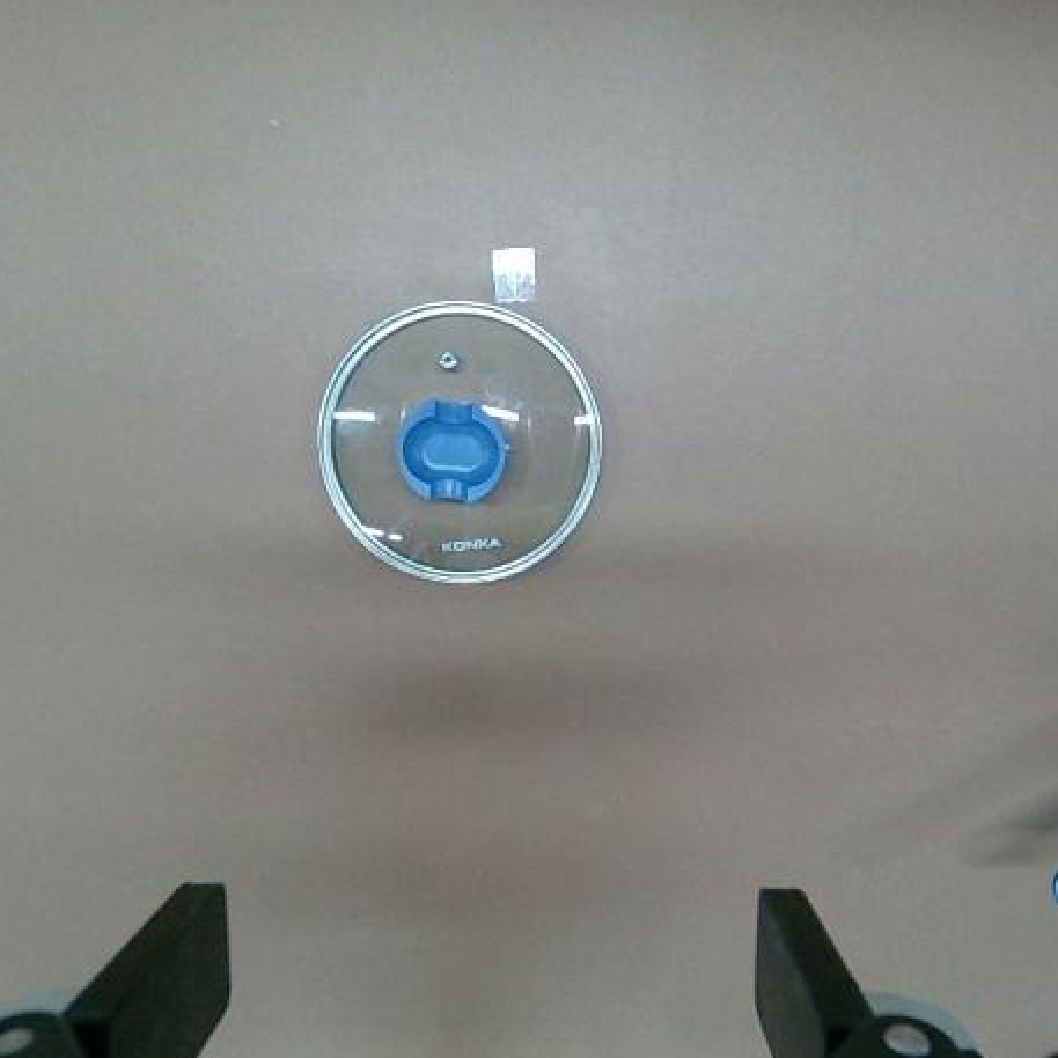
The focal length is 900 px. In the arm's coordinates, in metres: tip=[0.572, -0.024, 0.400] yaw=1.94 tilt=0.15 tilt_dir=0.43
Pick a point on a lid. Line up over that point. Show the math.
Lid: at (461, 429)
Spot straight below the gripper: (530, 512)
Error right in the image ≈ -0.037 m
Error up in the image ≈ 0.057 m
Image right, in the arm's axes = (cos(yaw), sin(yaw)) = (cos(1.94), sin(1.94)) = (-0.361, 0.933)
Image up, in the arm's axes = (-sin(yaw), cos(yaw)) = (-0.933, -0.361)
Move = error right · image right + error up · image up = -0.037 · (-0.361, 0.933) + 0.057 · (-0.933, -0.361) = (-0.040, -0.055) m
Goal = tip + move = (0.572, -0.024) + (-0.040, -0.055) = (0.532, -0.079) m
Length of the move = √((-0.040)² + (-0.055)²) = 0.068 m
Already lined up (within 0.02 m)? 0.068 ≥ 0.02, so no
